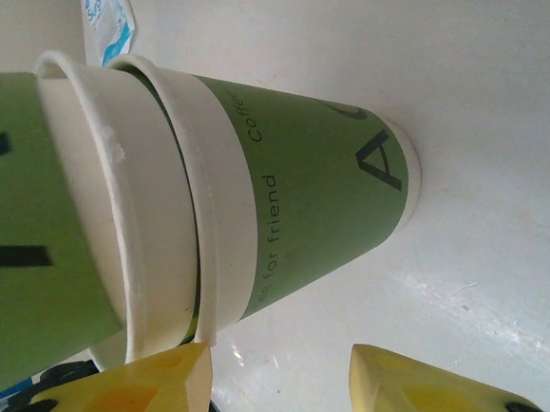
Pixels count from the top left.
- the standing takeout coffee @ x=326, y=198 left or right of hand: Right.
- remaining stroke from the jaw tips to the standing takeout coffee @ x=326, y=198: 3 cm.
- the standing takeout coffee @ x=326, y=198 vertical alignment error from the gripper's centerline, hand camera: Up by 3 cm.
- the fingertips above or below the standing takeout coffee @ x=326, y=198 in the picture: Below.
